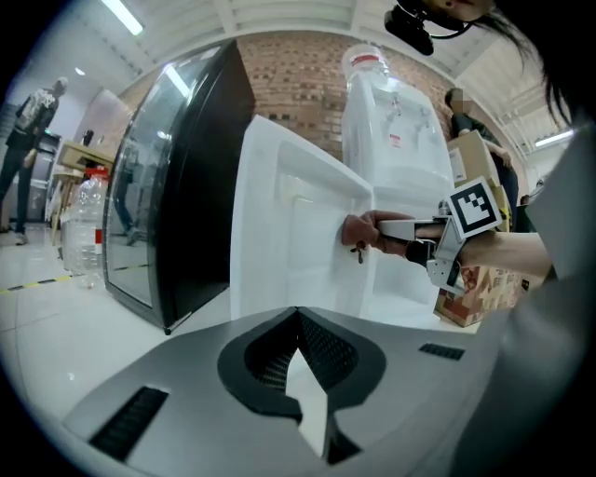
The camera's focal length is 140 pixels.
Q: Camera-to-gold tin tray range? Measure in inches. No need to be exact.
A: There isn't a gold tin tray in this view.
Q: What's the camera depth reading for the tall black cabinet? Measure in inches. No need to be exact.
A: 12 inches or so.
